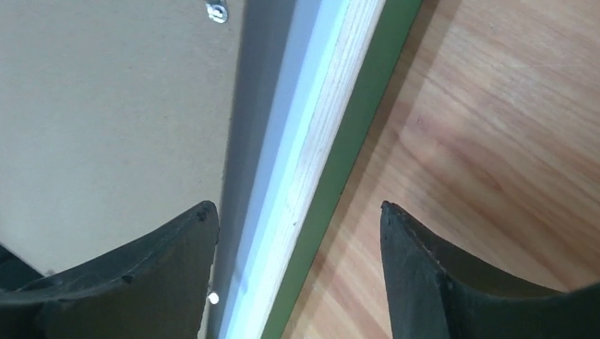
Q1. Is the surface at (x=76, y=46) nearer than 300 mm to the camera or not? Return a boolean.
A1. True

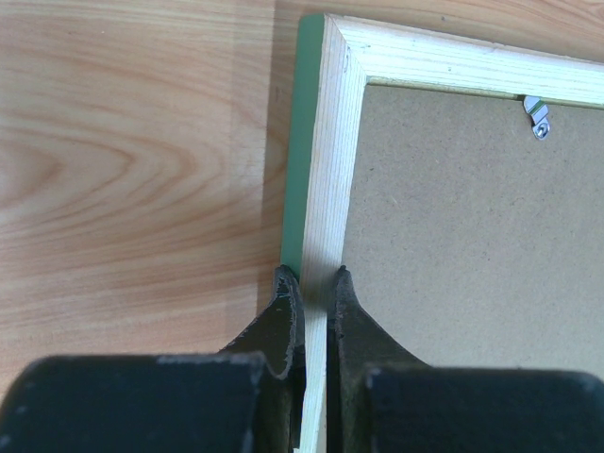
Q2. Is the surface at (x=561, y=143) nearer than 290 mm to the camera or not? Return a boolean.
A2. True

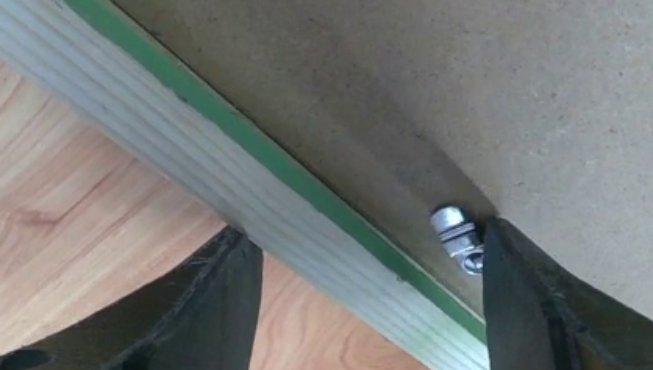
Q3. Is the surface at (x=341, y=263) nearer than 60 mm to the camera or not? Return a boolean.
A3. False

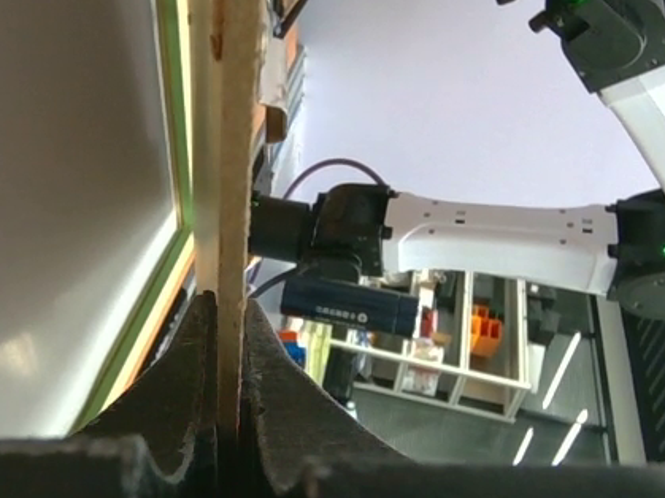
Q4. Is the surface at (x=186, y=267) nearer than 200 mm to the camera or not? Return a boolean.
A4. False

